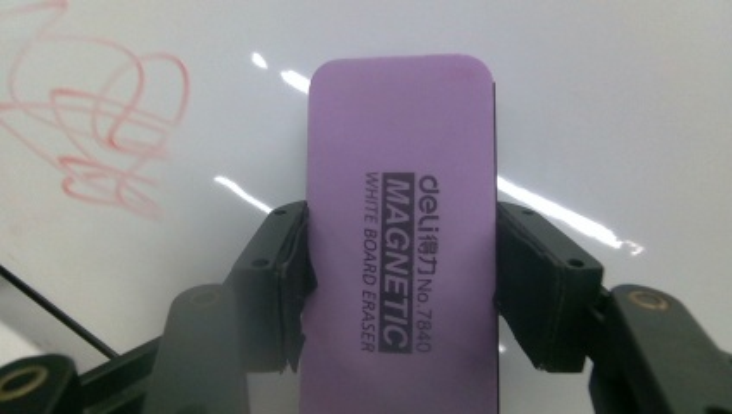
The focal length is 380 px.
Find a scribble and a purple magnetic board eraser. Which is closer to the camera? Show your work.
Scribble: pixel (92, 121), depth ≈ 13.9 cm
Purple magnetic board eraser: pixel (399, 352), depth ≈ 8.0 cm
Compare the depths: 8.0 < 13.9
Answer: purple magnetic board eraser
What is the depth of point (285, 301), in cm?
6.8
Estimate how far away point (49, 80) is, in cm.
14.3
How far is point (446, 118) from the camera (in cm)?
8.6
